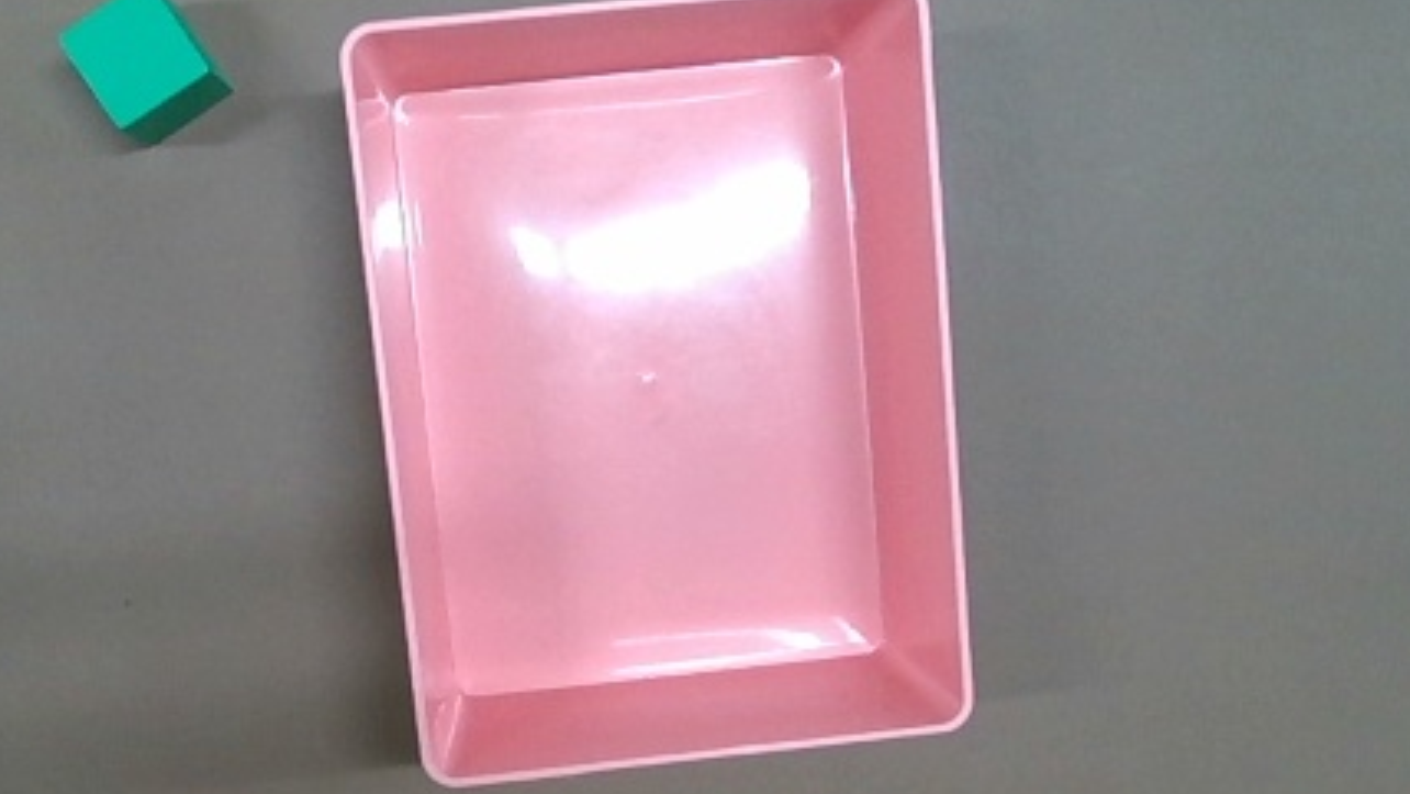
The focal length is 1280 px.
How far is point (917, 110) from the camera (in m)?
0.538
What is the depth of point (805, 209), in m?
0.620
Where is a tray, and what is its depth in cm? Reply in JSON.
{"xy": [920, 347], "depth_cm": 56.4}
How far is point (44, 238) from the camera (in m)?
0.611
